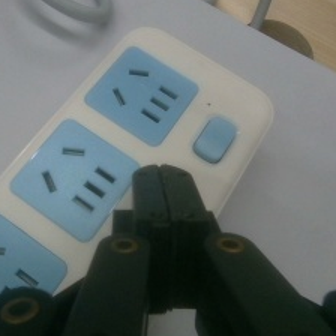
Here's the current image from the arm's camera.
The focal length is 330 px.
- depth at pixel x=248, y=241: 7.4 cm
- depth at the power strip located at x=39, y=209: 10.5 cm
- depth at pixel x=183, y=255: 7.7 cm
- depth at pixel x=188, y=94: 13.1 cm
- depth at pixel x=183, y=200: 8.3 cm
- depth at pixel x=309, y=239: 15.3 cm
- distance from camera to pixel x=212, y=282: 6.8 cm
